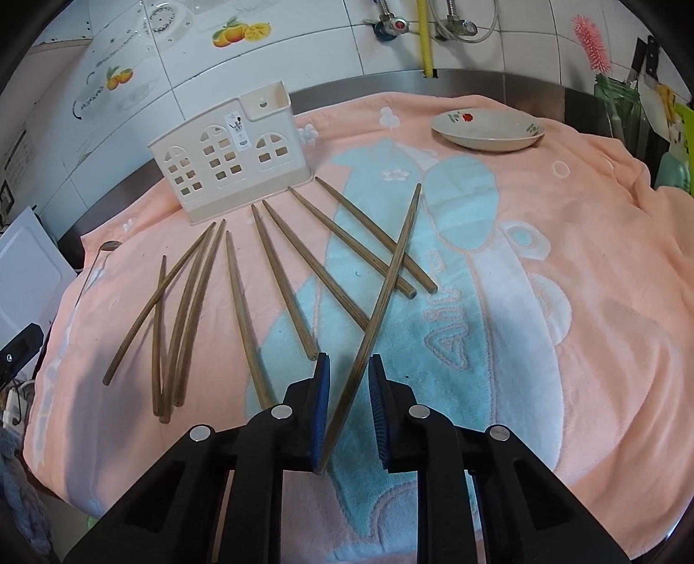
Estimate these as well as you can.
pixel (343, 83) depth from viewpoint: 0.347 m
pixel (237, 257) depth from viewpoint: 0.244 m
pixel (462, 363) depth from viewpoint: 0.132 m
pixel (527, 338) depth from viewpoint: 0.128 m
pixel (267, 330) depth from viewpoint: 0.176 m
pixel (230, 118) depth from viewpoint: 0.236 m
